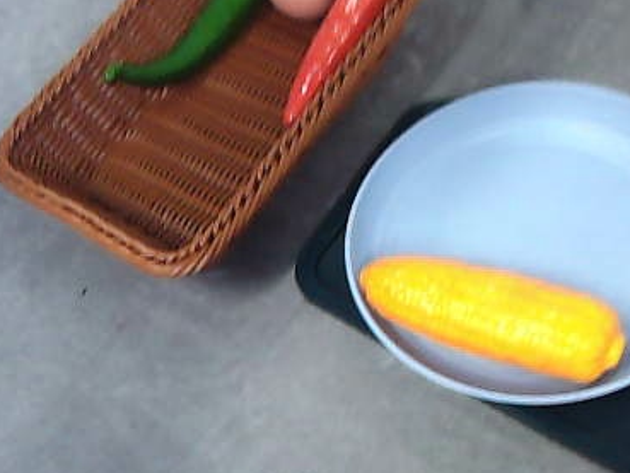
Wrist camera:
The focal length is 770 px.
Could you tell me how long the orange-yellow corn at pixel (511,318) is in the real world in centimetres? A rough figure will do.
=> Around 14 cm.
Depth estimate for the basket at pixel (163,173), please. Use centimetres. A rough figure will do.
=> Around 54 cm.
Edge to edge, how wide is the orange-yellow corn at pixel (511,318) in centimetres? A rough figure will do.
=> Around 5 cm.
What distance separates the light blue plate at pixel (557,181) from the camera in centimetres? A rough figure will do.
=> Around 45 cm.
